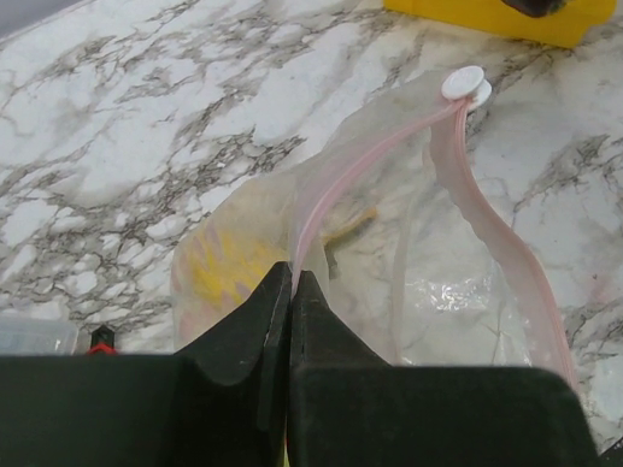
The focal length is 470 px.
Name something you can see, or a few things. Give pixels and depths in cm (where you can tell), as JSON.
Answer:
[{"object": "zip-top bag", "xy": [453, 290], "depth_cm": 43.7}, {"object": "pink zipper", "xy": [369, 158]}, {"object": "yellow lemon", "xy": [225, 259]}, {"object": "white slider", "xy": [464, 83]}]

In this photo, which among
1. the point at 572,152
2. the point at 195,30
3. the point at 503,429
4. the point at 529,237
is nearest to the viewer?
the point at 503,429

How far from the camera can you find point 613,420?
1.239 feet

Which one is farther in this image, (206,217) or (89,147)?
(89,147)

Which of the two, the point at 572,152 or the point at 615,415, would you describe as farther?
the point at 572,152

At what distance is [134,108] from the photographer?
517 millimetres

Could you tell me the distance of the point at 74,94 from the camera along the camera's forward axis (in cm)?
52.9

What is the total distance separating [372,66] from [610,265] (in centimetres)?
31.1

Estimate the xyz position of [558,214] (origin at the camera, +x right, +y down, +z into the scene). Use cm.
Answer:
(23.4, -1.8, 44.5)

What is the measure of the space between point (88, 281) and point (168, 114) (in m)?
0.195

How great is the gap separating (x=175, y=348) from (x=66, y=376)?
40.8cm

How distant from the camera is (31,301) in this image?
440 mm

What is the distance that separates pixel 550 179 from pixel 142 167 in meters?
0.411

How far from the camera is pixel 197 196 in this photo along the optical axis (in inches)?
18.59

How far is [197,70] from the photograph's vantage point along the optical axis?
533mm

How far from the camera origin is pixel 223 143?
0.494m

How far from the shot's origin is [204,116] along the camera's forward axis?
50.8 cm

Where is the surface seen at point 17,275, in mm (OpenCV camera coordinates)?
(-283, 40, 451)
